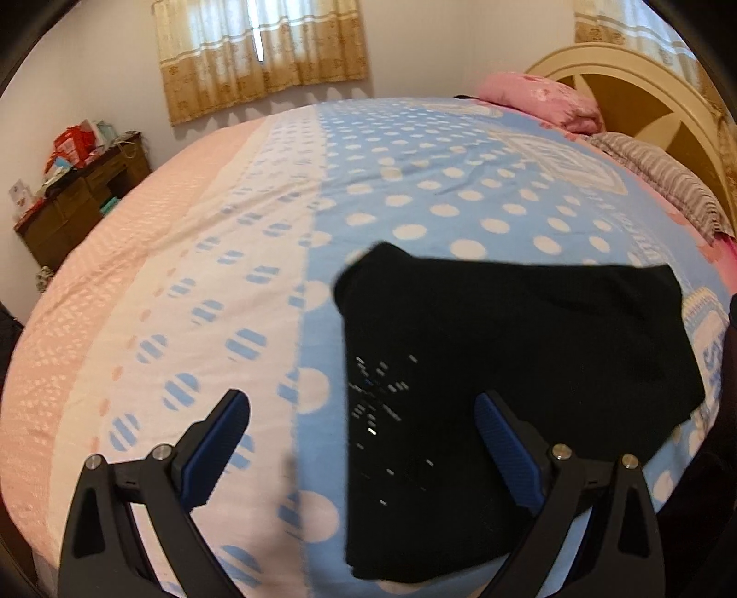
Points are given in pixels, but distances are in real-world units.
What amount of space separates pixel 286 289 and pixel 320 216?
10.7 cm

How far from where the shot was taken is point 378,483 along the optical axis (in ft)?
0.339

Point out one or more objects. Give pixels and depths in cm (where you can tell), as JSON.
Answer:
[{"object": "dark wooden cabinet", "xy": [78, 202]}, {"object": "bedspread", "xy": [414, 183], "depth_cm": 31.9}, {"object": "pink pillow", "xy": [544, 101]}, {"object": "beige curtain", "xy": [262, 55]}, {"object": "black pants", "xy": [506, 376], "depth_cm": 13.1}, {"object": "striped pillow", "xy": [663, 183]}]

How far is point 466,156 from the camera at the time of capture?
387 millimetres

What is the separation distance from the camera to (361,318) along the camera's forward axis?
141mm

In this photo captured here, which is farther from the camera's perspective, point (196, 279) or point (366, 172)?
point (366, 172)

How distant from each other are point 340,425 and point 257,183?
37.9cm

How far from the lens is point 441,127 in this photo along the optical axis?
532 mm

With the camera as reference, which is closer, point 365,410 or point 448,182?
point 365,410

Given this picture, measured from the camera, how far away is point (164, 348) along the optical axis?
0.181 metres

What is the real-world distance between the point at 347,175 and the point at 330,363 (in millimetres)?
289

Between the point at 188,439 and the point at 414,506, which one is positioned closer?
the point at 188,439

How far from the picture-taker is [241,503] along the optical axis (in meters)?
0.110

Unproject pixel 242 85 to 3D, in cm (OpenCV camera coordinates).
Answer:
(-82.5, -161.2, 136.0)

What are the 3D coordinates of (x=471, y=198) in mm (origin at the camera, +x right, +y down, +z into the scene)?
(129, -133, 286)

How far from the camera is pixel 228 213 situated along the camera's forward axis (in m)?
0.317

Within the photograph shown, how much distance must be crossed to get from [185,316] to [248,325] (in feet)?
0.223

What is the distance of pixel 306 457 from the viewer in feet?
0.417
